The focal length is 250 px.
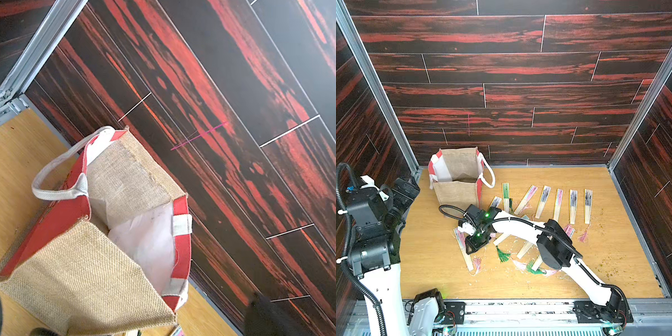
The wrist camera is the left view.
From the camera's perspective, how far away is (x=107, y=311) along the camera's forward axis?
380 millimetres

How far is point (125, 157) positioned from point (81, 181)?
0.529 feet

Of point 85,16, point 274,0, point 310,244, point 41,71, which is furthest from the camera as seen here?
point 310,244

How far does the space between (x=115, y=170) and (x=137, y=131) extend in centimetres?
13.5

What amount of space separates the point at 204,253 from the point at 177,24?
56.6 cm

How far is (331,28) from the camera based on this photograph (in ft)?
1.48

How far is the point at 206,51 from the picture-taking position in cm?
48.8

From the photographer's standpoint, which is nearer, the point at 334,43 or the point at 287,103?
the point at 334,43

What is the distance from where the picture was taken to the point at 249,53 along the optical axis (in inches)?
18.96

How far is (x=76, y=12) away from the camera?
47.6 centimetres

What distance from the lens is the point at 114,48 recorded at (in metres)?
0.51

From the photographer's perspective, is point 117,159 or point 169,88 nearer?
point 117,159

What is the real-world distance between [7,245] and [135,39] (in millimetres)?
440

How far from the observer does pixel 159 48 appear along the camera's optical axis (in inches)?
19.52

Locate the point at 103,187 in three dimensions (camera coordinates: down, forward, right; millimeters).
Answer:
(39, 520, -138)

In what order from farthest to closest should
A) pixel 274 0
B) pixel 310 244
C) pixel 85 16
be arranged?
1. pixel 310 244
2. pixel 85 16
3. pixel 274 0

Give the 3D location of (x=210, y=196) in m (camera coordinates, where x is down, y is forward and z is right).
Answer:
(0.066, 0.659, 0.096)

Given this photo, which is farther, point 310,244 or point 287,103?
point 310,244

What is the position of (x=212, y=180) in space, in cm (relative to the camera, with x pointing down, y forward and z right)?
(2.8, 63.3, 10.0)

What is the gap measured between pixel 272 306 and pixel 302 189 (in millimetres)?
574

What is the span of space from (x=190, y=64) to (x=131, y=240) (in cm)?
34.7

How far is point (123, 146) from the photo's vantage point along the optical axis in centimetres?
47.0

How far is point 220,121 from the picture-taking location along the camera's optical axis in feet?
1.82
